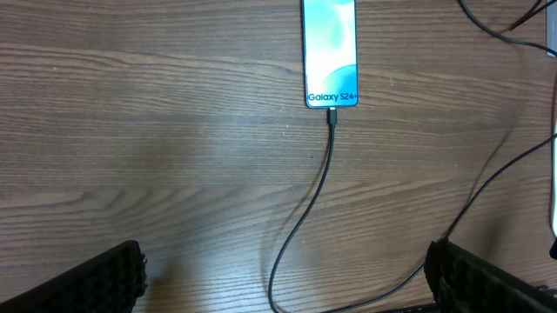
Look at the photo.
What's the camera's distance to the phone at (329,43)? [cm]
37.5 centimeters
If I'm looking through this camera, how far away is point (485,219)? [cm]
47.5 centimeters
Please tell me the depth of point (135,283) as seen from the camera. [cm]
8.9 centimeters
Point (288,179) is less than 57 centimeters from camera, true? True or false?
true
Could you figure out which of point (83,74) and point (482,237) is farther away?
point (482,237)
